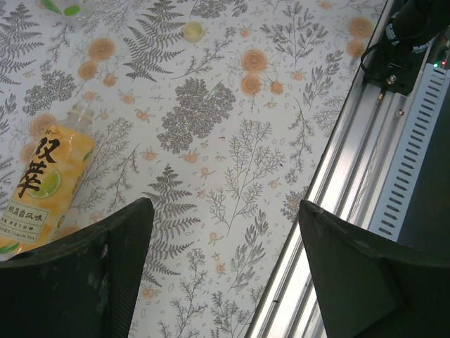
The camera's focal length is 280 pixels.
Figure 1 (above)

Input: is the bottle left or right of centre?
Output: left
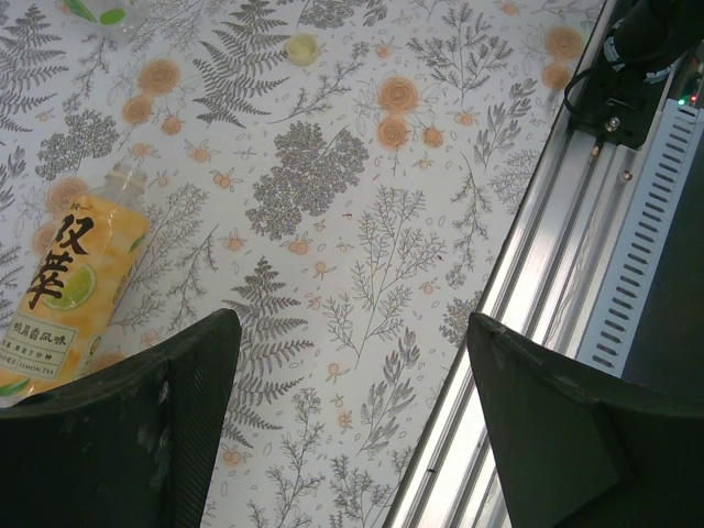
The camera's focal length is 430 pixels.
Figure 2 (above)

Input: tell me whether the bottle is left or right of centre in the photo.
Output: left
